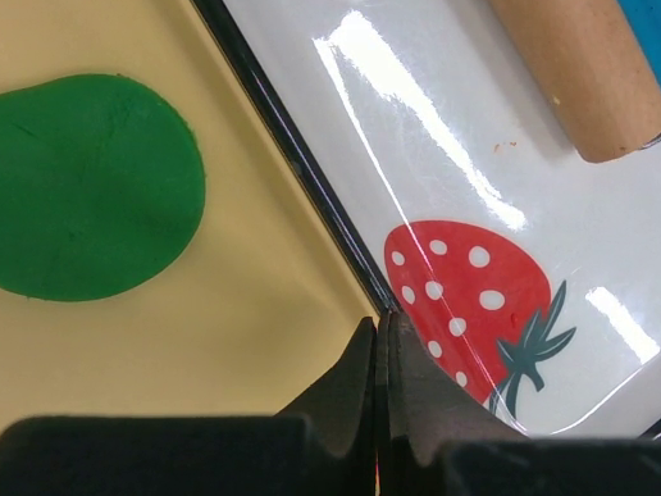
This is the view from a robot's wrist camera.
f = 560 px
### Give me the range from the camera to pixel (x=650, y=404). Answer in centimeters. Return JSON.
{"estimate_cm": 21.6}

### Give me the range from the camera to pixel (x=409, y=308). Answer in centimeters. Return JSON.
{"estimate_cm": 18.1}

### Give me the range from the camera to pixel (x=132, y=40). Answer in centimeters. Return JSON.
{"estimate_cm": 15.3}

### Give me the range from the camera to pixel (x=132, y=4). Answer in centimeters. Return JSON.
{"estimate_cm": 15.2}

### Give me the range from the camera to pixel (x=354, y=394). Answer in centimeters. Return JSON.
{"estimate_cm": 9.1}

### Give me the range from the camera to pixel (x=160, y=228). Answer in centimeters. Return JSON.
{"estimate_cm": 16.0}

